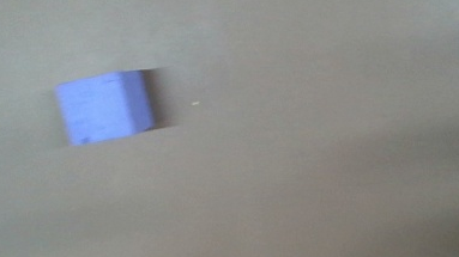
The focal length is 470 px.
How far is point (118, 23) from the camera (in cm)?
46.1
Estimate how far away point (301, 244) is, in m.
0.50
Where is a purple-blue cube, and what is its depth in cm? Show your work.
Pixel: (104, 106)
Edge pixels: (62, 117), (148, 98)
Size in pixels = sqrt((148 - 62)**2 + (117 - 98)**2) = 88 px
Actual size ~ 8.3 cm
Distance from the camera = focal length * actual size / size in pixels = 470 * 8.3 / 88 = 44.3 cm
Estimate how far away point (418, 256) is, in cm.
49.1
